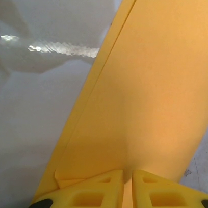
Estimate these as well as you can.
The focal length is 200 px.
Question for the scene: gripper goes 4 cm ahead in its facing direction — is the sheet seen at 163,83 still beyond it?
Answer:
No.
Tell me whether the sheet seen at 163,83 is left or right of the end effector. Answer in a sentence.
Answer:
To bring the tool in line with the sheet seen at 163,83, nudge it right.
